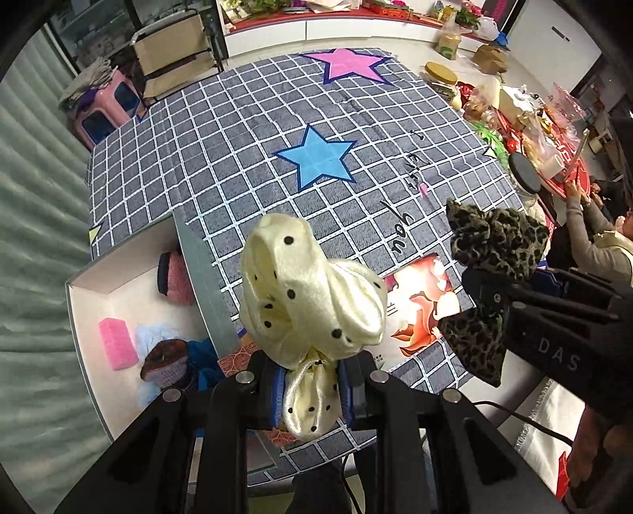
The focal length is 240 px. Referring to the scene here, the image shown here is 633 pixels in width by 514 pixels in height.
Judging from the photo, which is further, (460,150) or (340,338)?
(460,150)

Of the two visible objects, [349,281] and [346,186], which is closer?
[349,281]

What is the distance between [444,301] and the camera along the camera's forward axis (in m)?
0.241

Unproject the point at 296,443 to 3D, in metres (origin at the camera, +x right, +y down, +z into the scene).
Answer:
(-0.018, 0.220, 0.251)

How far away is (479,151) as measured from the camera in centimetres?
36.4

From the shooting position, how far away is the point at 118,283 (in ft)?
0.922

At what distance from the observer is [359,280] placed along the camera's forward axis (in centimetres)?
8.1

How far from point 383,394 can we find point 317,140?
381 mm

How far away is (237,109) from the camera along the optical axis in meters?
0.368

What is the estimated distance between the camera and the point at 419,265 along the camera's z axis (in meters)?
0.251

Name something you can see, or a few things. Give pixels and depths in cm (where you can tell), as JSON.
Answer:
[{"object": "open white box", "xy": [85, 316]}, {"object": "picture booklet", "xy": [419, 304], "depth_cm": 23.9}, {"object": "grey checked cloth", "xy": [245, 131], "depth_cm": 35.6}, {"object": "pink stool", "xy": [103, 110]}, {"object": "pink sponge", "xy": [117, 344], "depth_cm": 24.2}]

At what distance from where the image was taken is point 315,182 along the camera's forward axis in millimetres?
338

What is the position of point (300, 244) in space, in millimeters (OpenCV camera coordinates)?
(-3, -7, 68)

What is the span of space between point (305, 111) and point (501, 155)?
499 millimetres

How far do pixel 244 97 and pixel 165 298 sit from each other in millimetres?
394

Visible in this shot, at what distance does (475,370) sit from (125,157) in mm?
604

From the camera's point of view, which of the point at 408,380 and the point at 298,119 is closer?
the point at 408,380

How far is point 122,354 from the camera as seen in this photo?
0.797ft
